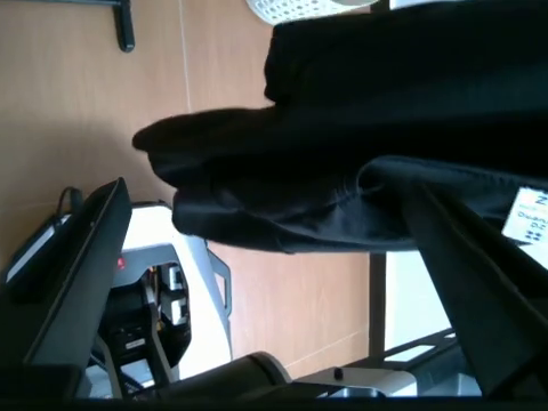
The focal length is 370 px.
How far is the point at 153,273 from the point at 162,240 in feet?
0.473

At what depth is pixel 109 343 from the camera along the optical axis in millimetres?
861

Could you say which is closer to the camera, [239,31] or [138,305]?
[138,305]

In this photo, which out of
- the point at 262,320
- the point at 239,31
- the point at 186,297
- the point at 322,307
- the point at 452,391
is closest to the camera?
the point at 452,391

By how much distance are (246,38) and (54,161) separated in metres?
0.729

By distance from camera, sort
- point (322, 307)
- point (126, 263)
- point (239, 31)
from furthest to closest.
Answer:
1. point (322, 307)
2. point (239, 31)
3. point (126, 263)

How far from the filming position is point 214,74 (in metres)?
1.207

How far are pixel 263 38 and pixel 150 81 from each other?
0.439m

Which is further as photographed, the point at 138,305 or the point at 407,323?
the point at 407,323

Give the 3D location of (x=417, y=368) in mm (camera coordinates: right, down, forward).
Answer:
(159, 182, 432)

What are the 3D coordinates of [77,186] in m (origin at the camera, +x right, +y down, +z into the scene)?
(-0.556, -0.054, 1.012)

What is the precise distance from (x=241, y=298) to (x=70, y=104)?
2.854 ft

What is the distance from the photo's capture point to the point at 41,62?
36.27 inches

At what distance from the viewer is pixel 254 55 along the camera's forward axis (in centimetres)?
128.3

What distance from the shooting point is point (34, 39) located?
90.6 cm

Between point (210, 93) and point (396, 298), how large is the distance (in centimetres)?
122.3

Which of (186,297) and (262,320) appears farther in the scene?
(262,320)

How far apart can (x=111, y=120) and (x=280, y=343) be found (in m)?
1.077

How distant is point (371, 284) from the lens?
181.6 cm

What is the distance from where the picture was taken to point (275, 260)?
146.1cm

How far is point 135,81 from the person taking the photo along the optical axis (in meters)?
1.066

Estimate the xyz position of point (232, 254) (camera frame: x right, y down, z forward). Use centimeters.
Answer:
(-15.2, 17.3, 133.9)

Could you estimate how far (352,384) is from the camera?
397 millimetres
